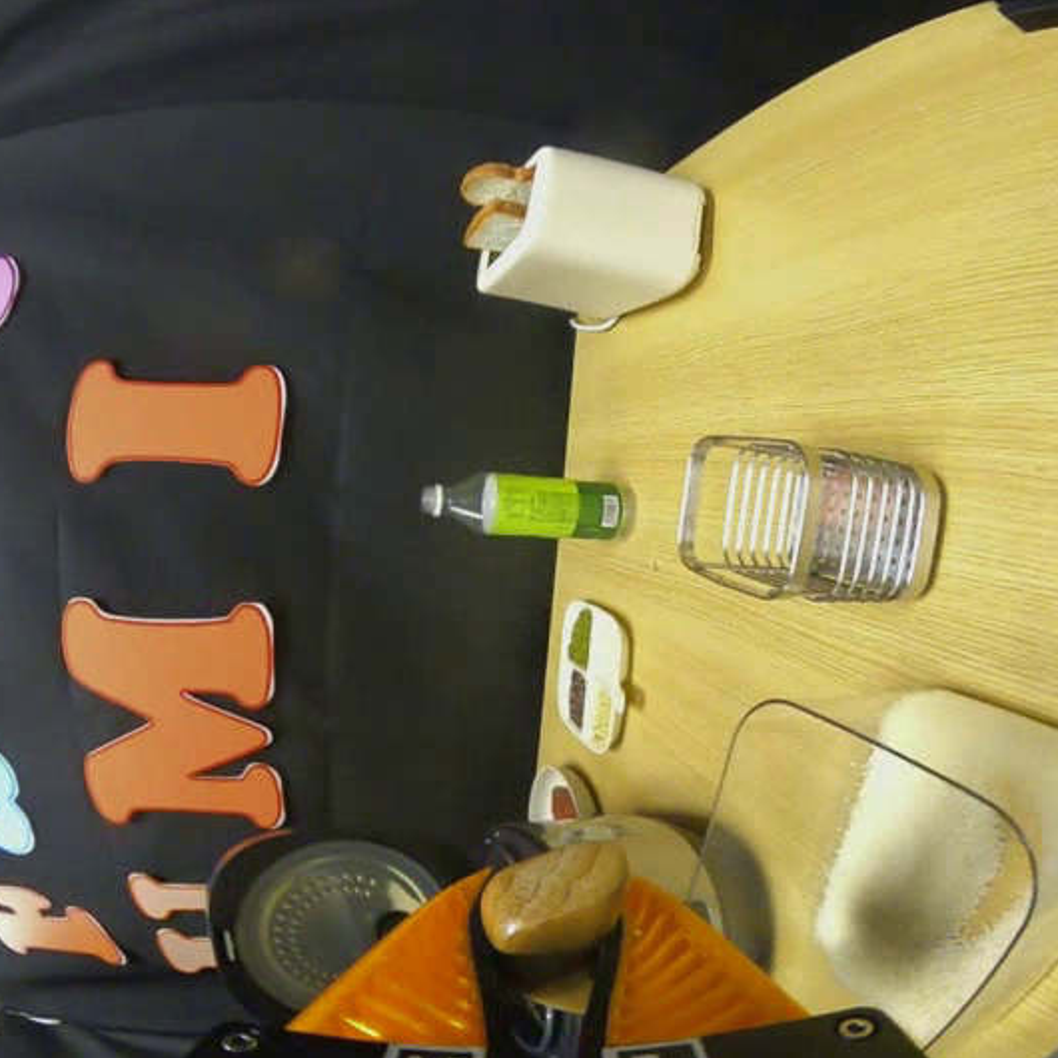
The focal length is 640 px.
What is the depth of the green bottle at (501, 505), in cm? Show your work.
Physical size ~ 19.4 cm
Edge pixels: (421, 498), (624, 516)
Apparent size = sqrt((624 - 421)**2 + (516 - 498)**2) = 204 px
Distance = focal length * physical size / apparent size = 640 * 19.4 / 204 = 60.9 cm
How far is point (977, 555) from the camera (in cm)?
25.4
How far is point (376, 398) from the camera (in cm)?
75.4
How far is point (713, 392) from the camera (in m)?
0.480
